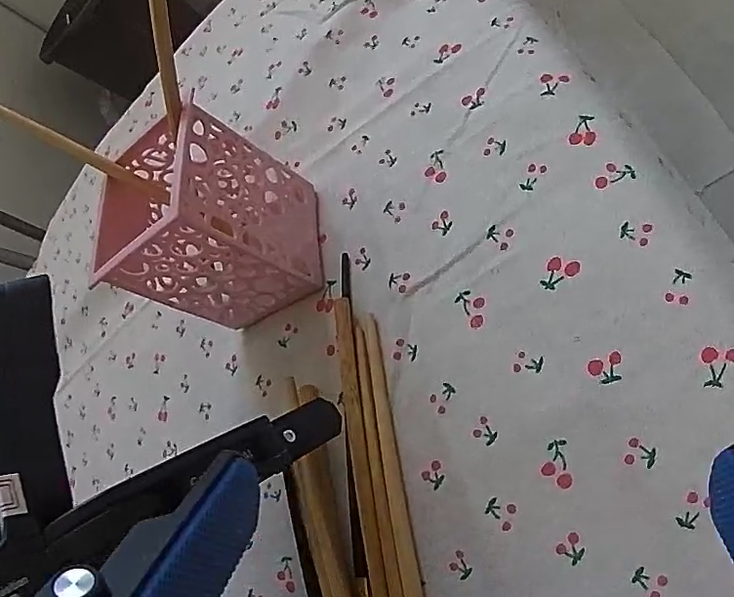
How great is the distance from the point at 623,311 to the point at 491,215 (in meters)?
0.077

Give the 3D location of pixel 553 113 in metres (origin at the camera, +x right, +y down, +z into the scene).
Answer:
(0.083, -0.084, 0.255)

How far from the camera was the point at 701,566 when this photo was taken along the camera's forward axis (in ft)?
0.538

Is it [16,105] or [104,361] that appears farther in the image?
[16,105]

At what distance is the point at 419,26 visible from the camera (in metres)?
0.333

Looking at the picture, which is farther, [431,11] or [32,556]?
[431,11]

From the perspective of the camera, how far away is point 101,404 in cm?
43.4

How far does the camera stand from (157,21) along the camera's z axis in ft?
0.779

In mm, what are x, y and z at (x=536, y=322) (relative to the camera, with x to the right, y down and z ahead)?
(66, 10, 231)

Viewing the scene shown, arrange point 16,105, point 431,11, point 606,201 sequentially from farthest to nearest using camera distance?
point 16,105 → point 431,11 → point 606,201

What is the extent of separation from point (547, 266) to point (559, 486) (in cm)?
8.8

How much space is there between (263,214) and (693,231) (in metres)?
0.195

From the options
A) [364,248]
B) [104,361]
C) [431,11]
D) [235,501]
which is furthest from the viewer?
[104,361]

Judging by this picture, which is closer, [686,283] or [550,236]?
[686,283]

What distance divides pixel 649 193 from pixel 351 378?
0.152 metres

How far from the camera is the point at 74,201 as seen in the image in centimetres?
59.1

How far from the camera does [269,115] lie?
1.239 feet

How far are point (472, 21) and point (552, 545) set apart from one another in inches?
10.57

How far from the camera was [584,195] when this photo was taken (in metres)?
0.233

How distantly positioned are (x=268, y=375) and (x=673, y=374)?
20.6cm

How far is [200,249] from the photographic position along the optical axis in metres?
0.262

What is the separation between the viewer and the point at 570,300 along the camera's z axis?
0.224 metres

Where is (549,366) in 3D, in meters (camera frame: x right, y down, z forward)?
(0.069, 0.026, 0.222)
